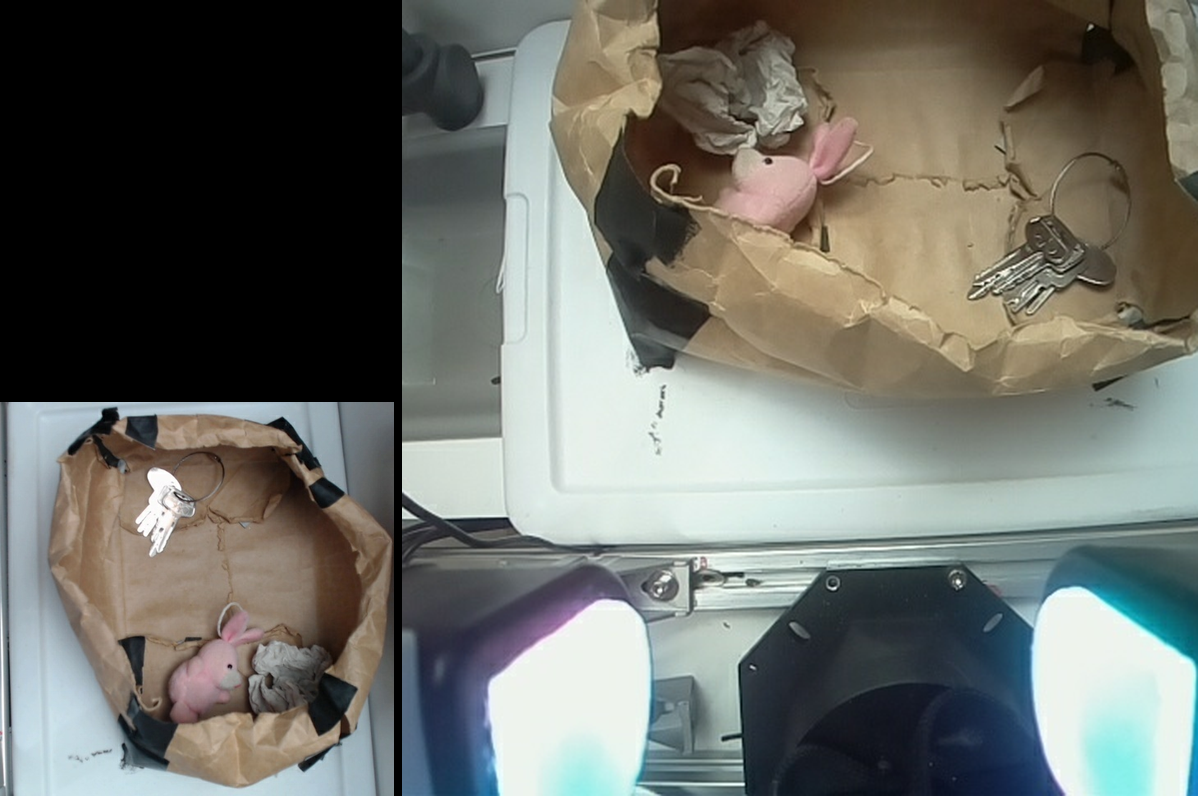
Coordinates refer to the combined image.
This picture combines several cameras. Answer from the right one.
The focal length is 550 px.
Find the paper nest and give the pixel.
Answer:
[865,324]

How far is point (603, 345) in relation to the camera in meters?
0.286

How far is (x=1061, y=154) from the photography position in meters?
0.285

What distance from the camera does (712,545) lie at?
28.1 centimetres

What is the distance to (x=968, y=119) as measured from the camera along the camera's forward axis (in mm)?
292

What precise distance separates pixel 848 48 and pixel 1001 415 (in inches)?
8.53

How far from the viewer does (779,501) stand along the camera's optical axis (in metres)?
0.281

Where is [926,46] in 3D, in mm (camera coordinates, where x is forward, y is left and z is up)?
(292, -69, 194)

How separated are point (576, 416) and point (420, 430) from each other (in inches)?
3.84

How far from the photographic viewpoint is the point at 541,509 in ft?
0.918

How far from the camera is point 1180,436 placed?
286mm

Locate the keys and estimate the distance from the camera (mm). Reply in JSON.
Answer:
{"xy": [1043, 265], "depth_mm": 279}

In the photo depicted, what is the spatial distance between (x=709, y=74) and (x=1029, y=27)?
17.6 cm

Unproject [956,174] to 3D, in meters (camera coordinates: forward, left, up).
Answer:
(0.290, -0.084, 0.121)

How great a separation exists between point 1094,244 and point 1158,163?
0.049 metres

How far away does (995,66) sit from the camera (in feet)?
0.955
